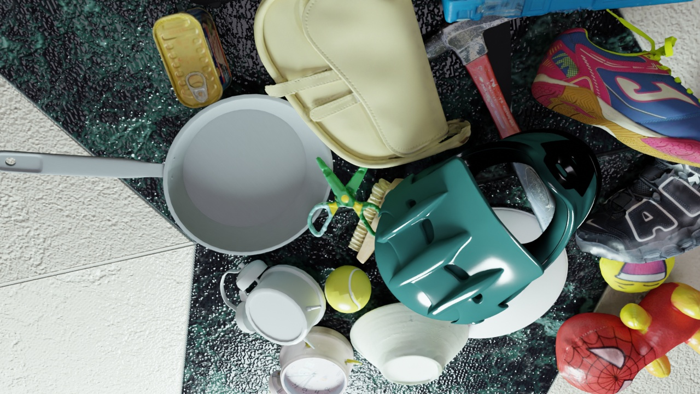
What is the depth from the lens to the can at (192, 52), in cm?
56.2
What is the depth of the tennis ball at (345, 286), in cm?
70.0
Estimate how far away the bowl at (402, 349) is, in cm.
72.6
